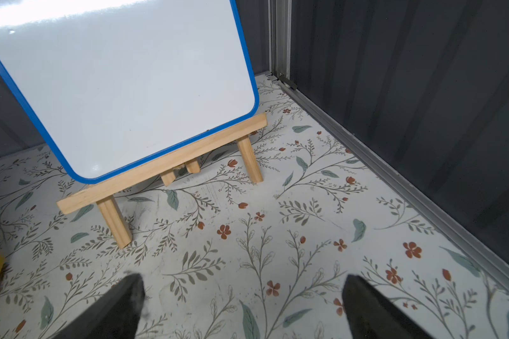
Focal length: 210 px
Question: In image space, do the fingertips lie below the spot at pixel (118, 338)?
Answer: no

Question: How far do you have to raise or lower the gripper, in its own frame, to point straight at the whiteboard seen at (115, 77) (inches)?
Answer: up: 2.7 in

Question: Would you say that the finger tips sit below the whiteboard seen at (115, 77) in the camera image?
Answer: yes

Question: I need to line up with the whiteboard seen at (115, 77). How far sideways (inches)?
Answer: left: 4.7 in

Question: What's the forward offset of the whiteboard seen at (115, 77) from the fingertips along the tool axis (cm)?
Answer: 14.3 cm

